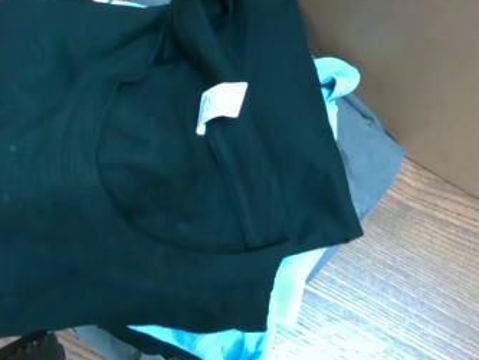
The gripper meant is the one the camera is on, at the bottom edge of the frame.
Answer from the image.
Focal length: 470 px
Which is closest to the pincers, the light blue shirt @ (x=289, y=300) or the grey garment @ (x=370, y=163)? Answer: The light blue shirt
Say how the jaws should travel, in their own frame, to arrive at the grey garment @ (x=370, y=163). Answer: Right 2.8 in, down 3.4 in, forward 12.4 in
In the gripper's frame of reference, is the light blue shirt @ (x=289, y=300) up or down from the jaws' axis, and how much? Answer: Down 4.9 in
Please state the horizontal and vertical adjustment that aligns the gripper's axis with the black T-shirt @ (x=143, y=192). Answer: Left 3.2 in, down 1.7 in
